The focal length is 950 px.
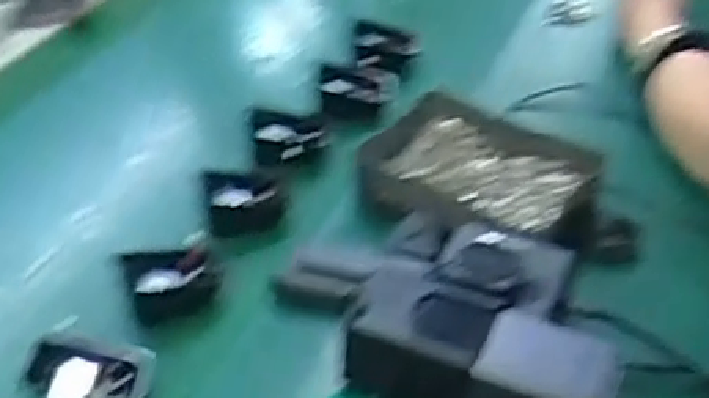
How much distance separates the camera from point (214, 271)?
0.656 meters

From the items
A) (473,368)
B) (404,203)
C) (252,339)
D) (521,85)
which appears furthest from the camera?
(521,85)

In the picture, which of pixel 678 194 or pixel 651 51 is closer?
pixel 678 194

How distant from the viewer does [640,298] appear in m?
0.636

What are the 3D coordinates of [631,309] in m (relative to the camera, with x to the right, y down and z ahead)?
(0.183, 0.073, 0.621)

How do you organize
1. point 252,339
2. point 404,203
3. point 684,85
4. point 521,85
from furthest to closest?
point 521,85
point 684,85
point 404,203
point 252,339

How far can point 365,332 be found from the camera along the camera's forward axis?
54.6cm

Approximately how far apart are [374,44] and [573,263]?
348 millimetres

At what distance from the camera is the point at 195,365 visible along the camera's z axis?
2.008 ft

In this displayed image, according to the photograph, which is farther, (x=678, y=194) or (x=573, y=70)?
(x=573, y=70)

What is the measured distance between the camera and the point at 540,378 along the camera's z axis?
0.525m

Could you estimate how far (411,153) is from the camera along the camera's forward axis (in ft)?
2.436

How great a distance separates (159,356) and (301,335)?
91 millimetres

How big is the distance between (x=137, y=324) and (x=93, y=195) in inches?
26.25

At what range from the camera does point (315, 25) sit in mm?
1370

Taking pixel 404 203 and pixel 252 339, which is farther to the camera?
pixel 404 203

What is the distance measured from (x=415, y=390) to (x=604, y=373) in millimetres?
110

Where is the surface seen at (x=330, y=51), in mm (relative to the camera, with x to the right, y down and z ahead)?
(-35, -223, 1441)

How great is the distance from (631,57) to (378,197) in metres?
0.273

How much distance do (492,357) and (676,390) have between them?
0.443 feet

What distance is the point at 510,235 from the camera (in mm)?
628

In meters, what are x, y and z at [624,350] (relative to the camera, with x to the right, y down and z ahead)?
(0.165, 0.092, 0.575)

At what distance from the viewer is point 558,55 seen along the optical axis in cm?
100.2
